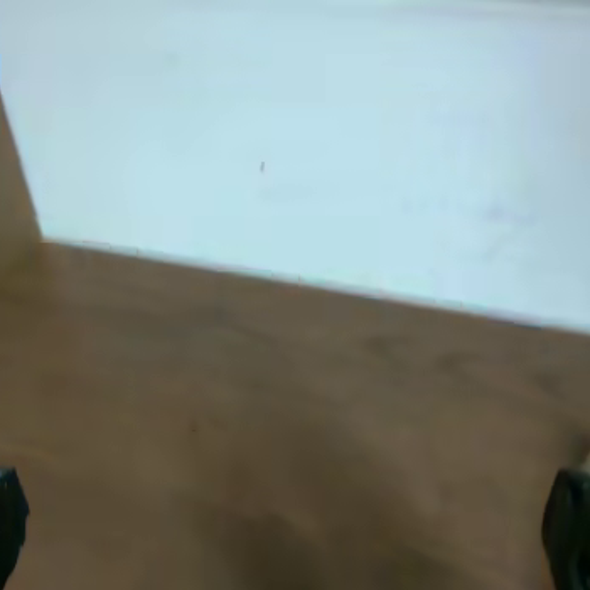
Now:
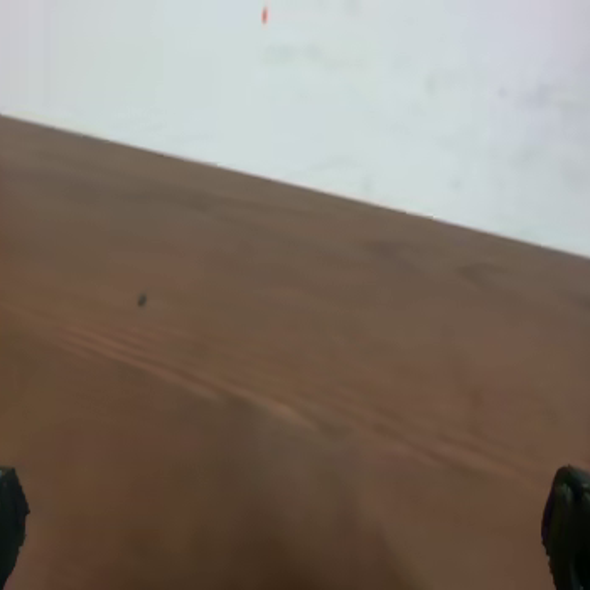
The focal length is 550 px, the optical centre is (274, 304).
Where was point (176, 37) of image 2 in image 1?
[191, 181]
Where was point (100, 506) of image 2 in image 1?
out of view
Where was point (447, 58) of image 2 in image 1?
[414, 188]
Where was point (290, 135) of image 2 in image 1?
[294, 247]
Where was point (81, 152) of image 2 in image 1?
[126, 275]
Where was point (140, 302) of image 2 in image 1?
[192, 434]
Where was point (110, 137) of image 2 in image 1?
[146, 253]
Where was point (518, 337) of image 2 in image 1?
[482, 427]
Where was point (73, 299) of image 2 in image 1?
[144, 439]
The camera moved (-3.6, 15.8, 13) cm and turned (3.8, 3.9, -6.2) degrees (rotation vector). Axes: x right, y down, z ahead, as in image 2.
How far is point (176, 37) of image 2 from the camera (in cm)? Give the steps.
Same point in image 1: (191, 181)
Lens distortion: small
Without the rotation = (191, 181) rotated by (-3.8, -3.9, 6.2) degrees = (166, 207)
Parallax in y = 207 - 37 = 170 px
Pixels from centre = 207 - 304 = -97 px
Depth = (focal length × move down - pixels from centre × move ahead) / parallax = (550 × 15.8 - (-97) × 13) / 170 = (8690 - (-1261)) / 170 = 9951 / 170 = 58.5 cm
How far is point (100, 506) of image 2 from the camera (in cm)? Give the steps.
Same point in image 1: out of view, so can't triangulate
Estimated depth ≈ 26.9 cm
